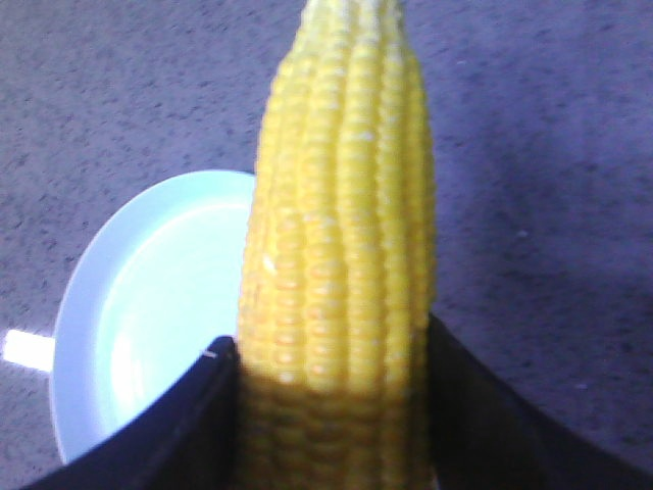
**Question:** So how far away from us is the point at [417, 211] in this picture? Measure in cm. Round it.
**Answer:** Approx. 10 cm

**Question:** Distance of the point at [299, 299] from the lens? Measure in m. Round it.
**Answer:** Approx. 0.09 m

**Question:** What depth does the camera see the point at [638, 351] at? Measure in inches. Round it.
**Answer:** Approx. 7 in

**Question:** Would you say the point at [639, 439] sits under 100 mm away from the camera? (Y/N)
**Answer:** N

